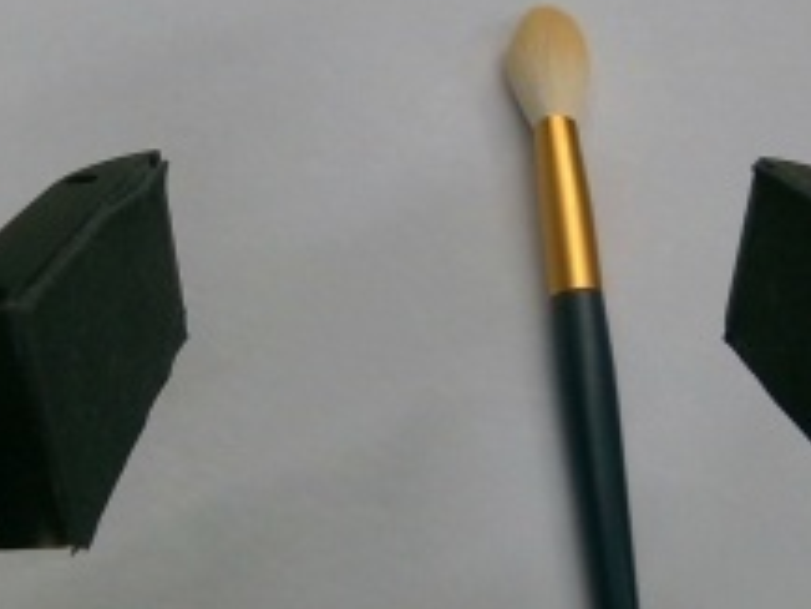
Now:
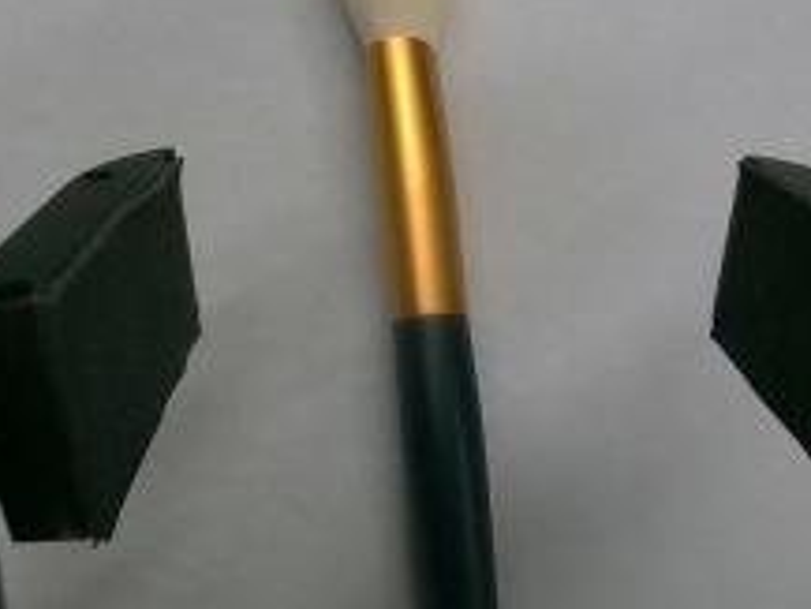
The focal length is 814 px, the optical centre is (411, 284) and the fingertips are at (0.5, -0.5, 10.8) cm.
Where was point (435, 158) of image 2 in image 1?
[580, 192]
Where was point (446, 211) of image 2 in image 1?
[587, 222]
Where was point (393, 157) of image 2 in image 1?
[554, 189]
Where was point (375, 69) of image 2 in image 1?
[540, 136]
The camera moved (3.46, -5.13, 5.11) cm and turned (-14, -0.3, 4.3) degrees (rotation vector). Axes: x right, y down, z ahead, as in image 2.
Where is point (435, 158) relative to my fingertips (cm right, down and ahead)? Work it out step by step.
Match in image 1: (580, 192)
Lens distortion: small
Without the rotation = (580, 192) rotated by (14, 0.3, -4.3) degrees = (580, -33)
Parallax in y = -33 - 158 = -191 px
Pixels from centre = -33 - 284 = -317 px
Depth = (focal length * move down - pixels from centre * move ahead) / parallax = (814 * (-5.13) - (-317) * 5.11) / (-191) = (-4175.82 - (-1619.87)) / (-191) = -2555.95 / (-191) = 13.4 cm
Right of the camera = (x - centre x) * depth / focal length = (435 - 411) * 13.4 / 814 = 0.4 cm
Down from the camera = (y - centre y) * depth / focal length = (158 - 284) * 13.4 / 814 = -2.1 cm
From the fingertips = (right, down, depth) - fingertips = (0.4, -2.1, 13.4) - (0.5, -0.5, 10.8) = (-0.1, -1.6, 2.6) cm
Between the fingers? no
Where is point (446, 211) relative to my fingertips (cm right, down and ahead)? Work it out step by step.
Match in image 1: (587, 222)
Lens distortion: small
Without the rotation = (587, 222) rotated by (14, 0.3, -4.3) degrees = (588, 0)
Parallax in y = 0 - 211 = -211 px
Pixels from centre = 0 - 284 = -284 px
Depth = (focal length * move down - pixels from centre * move ahead) / parallax = (814 * (-5.13) - (-284) * 5.11) / (-211) = (-4175.82 - (-1451.24)) / (-211) = -2724.58 / (-211) = 12.9 cm
Right of the camera = (x - centre x) * depth / focal length = (446 - 411) * 12.9 / 814 = 0.6 cm
Down from the camera = (y - centre y) * depth / focal length = (211 - 284) * 12.9 / 814 = -1.2 cm
From the fingertips = (right, down, depth) - fingertips = (0.6, -1.2, 12.9) - (0.5, -0.5, 10.8) = (0.1, -0.7, 2.1) cm
Between the fingers? no
